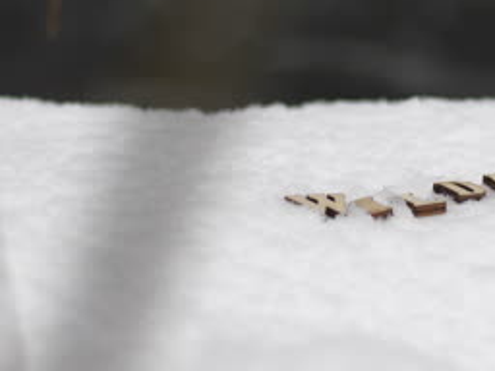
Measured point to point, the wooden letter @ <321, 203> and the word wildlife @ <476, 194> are six centimetres apart.
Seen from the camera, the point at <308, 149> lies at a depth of sixty-nine centimetres.
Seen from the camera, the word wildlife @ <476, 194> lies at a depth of sixty-three centimetres.
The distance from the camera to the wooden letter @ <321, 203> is sixty-one centimetres.
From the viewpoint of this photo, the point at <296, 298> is fifty-three centimetres away.
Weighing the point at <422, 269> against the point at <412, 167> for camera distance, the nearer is the point at <422, 269>.
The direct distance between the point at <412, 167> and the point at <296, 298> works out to sixteen centimetres.
